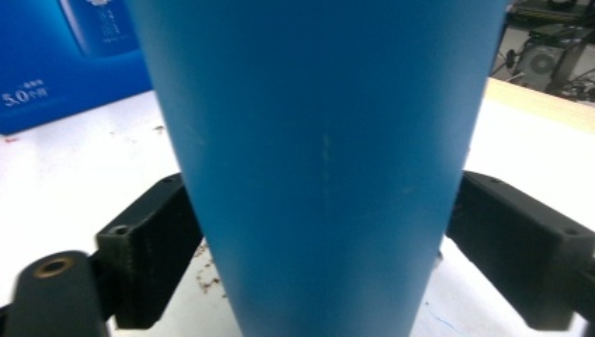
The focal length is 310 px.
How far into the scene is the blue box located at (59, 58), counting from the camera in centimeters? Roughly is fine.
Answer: 27
